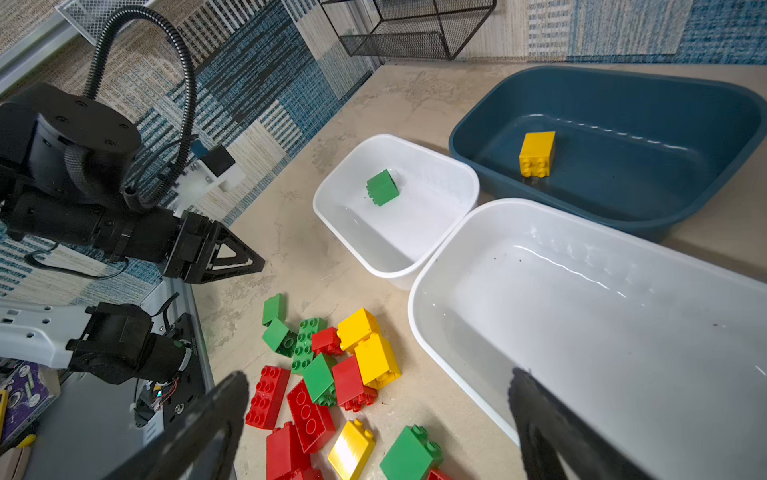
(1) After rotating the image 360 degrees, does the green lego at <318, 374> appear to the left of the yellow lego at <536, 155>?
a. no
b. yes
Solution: b.
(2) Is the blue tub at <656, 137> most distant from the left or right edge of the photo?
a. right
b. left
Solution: b.
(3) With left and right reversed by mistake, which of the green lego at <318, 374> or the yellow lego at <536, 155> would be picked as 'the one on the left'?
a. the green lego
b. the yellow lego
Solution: b.
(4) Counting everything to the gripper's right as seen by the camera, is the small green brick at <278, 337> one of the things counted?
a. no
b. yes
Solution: a.
